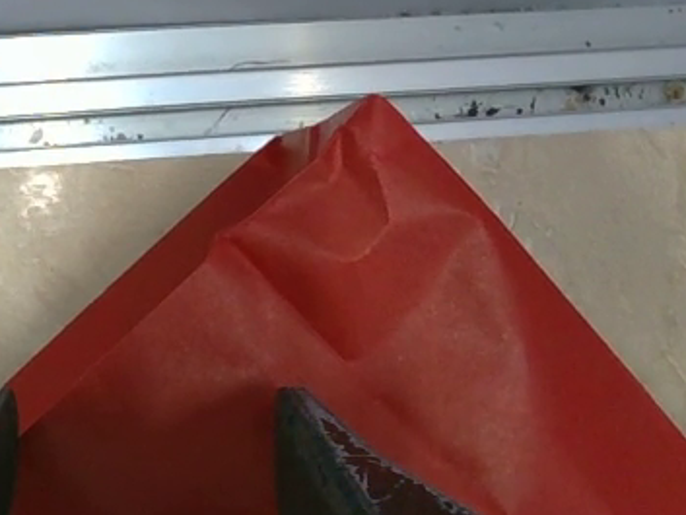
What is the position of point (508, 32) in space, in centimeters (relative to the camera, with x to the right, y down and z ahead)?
(5.2, -7.3, 28.7)

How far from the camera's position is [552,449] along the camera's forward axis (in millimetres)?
186

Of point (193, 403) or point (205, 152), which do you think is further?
point (205, 152)

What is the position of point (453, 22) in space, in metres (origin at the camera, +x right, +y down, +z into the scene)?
(0.035, -0.076, 0.284)

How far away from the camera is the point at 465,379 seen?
0.18 meters

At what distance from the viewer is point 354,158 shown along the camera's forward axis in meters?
0.18

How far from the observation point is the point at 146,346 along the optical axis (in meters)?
0.15

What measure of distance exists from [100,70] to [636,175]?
16.3cm

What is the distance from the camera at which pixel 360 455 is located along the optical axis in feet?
0.36

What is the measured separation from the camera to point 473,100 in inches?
11.08

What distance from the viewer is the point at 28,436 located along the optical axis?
0.486 ft

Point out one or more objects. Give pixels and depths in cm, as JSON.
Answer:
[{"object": "aluminium rail", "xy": [125, 84], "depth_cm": 24.6}]

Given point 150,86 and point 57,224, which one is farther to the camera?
point 150,86

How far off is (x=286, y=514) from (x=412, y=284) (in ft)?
0.20

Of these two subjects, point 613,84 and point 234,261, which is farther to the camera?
point 613,84

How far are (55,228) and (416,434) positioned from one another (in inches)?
4.36

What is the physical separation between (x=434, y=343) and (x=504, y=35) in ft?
0.48

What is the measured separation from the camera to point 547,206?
0.853 ft
